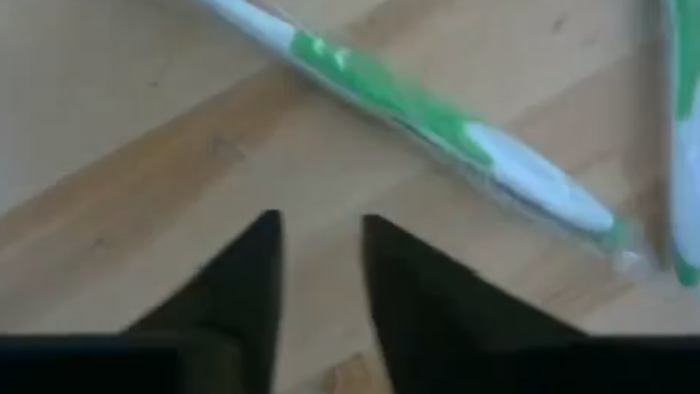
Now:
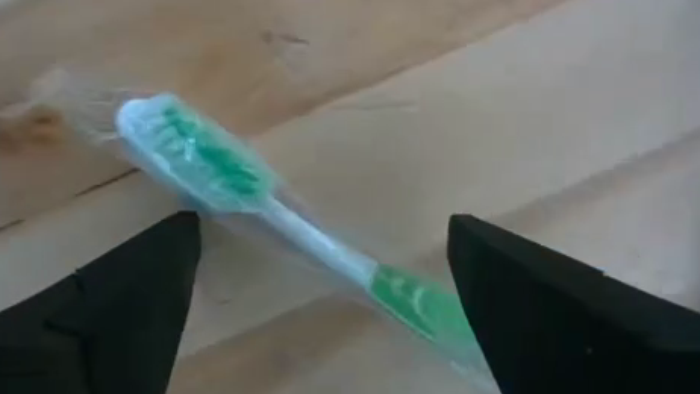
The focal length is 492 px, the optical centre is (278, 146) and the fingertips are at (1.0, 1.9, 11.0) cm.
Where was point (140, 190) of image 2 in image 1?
out of view
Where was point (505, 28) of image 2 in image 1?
out of view
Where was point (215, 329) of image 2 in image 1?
[143, 120]
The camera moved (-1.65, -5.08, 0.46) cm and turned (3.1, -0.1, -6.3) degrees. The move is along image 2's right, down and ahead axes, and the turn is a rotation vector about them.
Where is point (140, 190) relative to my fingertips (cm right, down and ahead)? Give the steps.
Match in image 1: out of view, so can't triangulate
Estimated depth ≈ 11.0 cm
Right of the camera = (x − centre x) × depth / focal length = (140 − 278) × 11.0 / 492 = -3.1 cm
Down from the camera = (y − centre y) × depth / focal length = (190 − 146) × 11.0 / 492 = 1.0 cm
From the fingertips = (right, down, depth) − fingertips = (-3.1, 1.0, 11.0) − (1.0, 1.9, 11.0) = (-4.1, -0.9, 0.0) cm
If I closed now, would that point be between the fingertips? maybe
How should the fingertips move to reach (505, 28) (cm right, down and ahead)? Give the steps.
Match in image 1: out of view, so can't triangulate
Estimated depth ≈ 11.5 cm
Right of the camera = (x − centre x) × depth / focal length = (505 − 278) × 11.5 / 492 = 5.3 cm
Down from the camera = (y − centre y) × depth / focal length = (28 − 146) × 11.5 / 492 = -2.8 cm
From the fingertips = (right, down, depth) − fingertips = (5.3, -2.8, 11.5) − (1.0, 1.9, 11.0) = (4.3, -4.7, 0.5) cm
If I closed now, would that point be between the fingertips? no
